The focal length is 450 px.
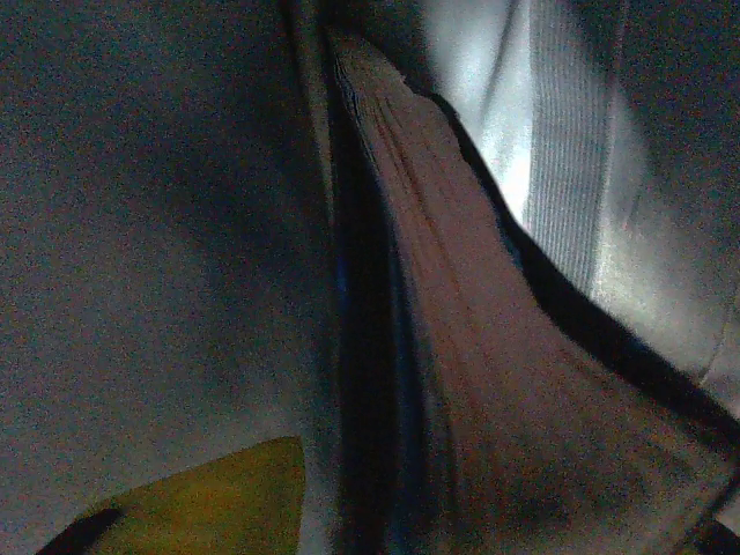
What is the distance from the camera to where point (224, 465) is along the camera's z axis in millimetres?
77

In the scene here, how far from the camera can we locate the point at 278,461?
79 millimetres

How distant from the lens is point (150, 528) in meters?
0.06

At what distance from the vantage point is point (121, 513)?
0.206 ft

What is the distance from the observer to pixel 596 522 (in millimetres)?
58

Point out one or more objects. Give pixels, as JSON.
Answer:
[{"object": "reddish-brown slab", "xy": [463, 347]}]

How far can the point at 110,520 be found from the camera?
0.06m

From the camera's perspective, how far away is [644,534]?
0.192 ft
